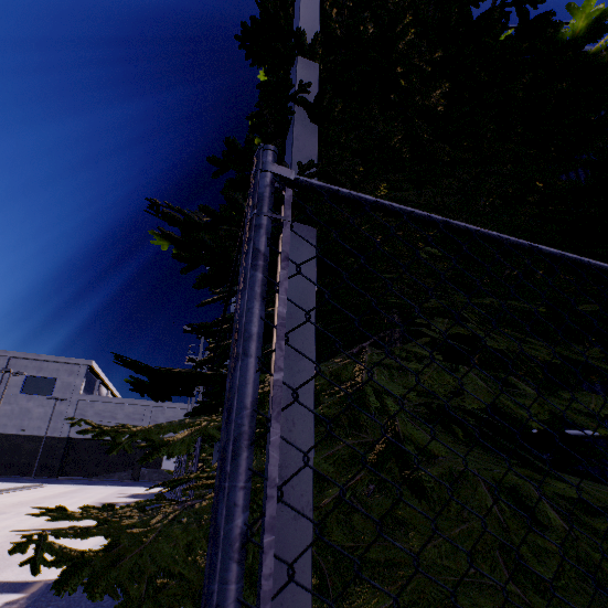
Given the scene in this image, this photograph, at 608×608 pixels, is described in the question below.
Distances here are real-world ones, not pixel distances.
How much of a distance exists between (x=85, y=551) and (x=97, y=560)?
0.24 feet

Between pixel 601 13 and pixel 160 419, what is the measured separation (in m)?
57.1

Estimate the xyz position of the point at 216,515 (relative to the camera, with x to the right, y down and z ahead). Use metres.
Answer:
(-0.18, 0.44, 0.71)

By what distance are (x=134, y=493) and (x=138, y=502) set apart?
33.8m

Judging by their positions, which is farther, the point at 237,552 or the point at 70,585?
the point at 70,585

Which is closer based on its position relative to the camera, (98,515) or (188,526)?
(188,526)

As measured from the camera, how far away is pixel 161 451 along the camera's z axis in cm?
260

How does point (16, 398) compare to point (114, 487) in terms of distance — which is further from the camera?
point (16, 398)

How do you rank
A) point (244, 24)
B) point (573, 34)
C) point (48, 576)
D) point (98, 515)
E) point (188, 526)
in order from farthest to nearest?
point (48, 576)
point (244, 24)
point (573, 34)
point (98, 515)
point (188, 526)

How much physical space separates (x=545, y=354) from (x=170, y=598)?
276 centimetres

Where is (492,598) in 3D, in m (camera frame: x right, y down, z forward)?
(0.88, 1.38, 1.66)

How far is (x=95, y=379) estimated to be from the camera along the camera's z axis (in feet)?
188

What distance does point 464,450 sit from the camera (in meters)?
2.89

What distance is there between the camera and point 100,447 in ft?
165

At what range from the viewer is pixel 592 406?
252cm

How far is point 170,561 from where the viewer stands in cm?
174

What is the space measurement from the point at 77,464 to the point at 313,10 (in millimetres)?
61638

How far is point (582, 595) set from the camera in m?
2.01

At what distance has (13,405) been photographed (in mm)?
45722

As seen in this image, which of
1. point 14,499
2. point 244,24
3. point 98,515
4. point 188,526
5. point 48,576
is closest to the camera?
point 188,526

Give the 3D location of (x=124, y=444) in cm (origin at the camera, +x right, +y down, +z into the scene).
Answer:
(-140, 109, 264)

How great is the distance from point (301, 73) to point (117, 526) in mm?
3220

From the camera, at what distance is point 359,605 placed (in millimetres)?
1602
